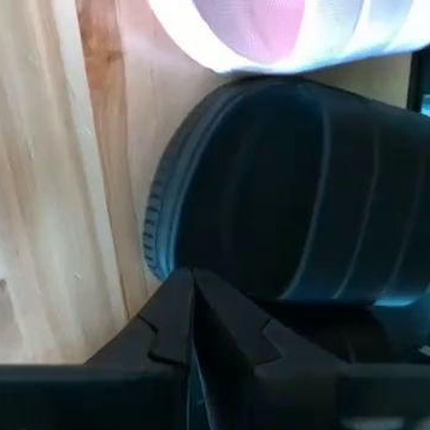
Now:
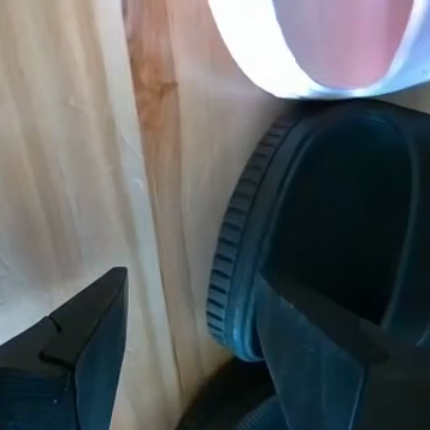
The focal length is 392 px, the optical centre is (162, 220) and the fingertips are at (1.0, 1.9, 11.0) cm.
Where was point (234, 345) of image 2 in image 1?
[166, 274]
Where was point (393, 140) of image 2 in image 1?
[308, 112]
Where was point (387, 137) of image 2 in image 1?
[302, 110]
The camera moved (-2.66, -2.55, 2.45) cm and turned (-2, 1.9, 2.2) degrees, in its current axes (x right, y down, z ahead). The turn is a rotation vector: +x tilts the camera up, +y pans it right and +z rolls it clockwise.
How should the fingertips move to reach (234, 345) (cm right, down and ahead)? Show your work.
Match in image 1: (166, 274)
Lens distortion: small
Without the rotation = (166, 274) rotated by (2, -1.9, -2.2) degrees = (155, 260)
Shift in y = 260 − 345 = -85 px
Pixels from centre = 260 − 220 = 40 px
Depth = (focal length × move down − pixels from centre × move ahead) ÷ shift = (392 × (-2.55) − 40 × 2.45) ÷ (-85) = (-999.6 − 98) ÷ (-85) = -1097.6 ÷ (-85) = 12.9 cm
Right of the camera = (x − centre x) × depth ÷ focal length = (234 − 162) × 12.9 ÷ 392 = 2.4 cm
Down from the camera = (y − centre y) × depth ÷ focal length = (345 − 220) × 12.9 ÷ 392 = 4.1 cm
From the fingertips = (right, down, depth) − fingertips = (2.4, 4.1, 12.9) − (1.0, 1.9, 11.0) = (1.4, 2.2, 1.9) cm
Would the fingertips close on that exact spot? no
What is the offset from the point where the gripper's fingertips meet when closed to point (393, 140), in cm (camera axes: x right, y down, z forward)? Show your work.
Match in image 1: (308, 112)
Lens distortion: small
Without the rotation = (308, 112) rotated by (2, -1.9, -2.2) degrees = (290, 93)
Shift in x = 290 − 393 = -103 px
Pixels from centre = 290 − 162 = 128 px
Depth = (focal length × move right − pixels from centre × move ahead) ÷ shift = (392 × (-2.66) − 128 × 2.45) ÷ (-103) = (-1042.72 − 313.6) ÷ (-103) = -1356.32 ÷ (-103) = 13.2 cm
Right of the camera = (x − centre x) × depth ÷ focal length = (393 − 162) × 13.2 ÷ 392 = 7.8 cm
Down from the camera = (y − centre y) × depth ÷ focal length = (140 − 220) × 13.2 ÷ 392 = -2.7 cm
From the fingertips = (right, down, depth) − fingertips = (7.8, -2.7, 13.2) − (1.0, 1.9, 11.0) = (6.8, -4.6, 2.2) cm
Would the fingertips close on that exact spot? no
